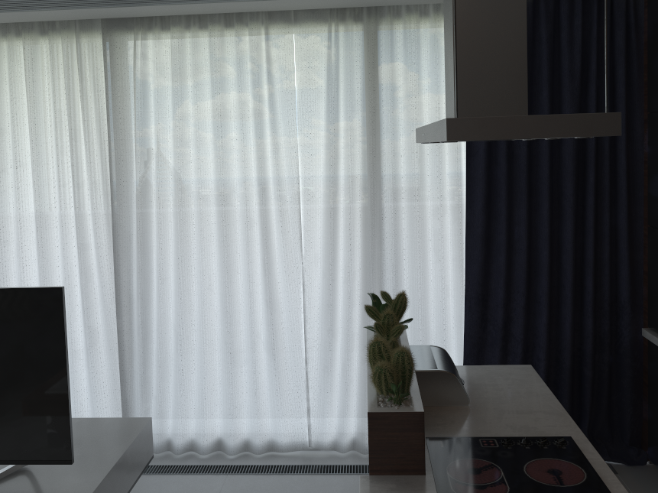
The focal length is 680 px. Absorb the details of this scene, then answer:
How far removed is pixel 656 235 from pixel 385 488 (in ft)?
7.39

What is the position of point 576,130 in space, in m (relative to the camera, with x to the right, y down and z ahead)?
(0.64, -0.30, 1.72)

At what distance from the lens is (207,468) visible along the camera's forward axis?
3954 millimetres

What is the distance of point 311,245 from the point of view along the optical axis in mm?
3880

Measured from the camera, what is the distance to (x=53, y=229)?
401cm

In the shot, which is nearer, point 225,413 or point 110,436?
point 110,436

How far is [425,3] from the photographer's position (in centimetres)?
355

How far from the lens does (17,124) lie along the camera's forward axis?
3.90 meters

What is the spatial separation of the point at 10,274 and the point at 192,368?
1227mm

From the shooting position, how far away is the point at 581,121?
1.72 meters

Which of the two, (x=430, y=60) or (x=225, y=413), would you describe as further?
(x=225, y=413)

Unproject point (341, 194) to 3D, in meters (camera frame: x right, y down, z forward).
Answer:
(0.07, -0.30, 3.87)

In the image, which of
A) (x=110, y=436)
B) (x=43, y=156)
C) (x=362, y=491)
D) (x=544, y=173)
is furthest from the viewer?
(x=43, y=156)

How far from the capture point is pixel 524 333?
12.5ft

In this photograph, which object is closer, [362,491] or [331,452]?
[362,491]

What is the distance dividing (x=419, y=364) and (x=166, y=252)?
182 centimetres

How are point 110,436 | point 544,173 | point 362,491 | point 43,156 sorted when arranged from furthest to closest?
point 43,156 > point 544,173 > point 110,436 > point 362,491

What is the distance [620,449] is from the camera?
3.93m

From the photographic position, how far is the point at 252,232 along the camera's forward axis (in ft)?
12.8

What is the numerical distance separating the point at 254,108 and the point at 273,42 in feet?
1.29

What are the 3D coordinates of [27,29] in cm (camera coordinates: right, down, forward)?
(-175, -125, 380)

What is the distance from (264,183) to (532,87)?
1574 millimetres

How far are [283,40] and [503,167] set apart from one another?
141cm
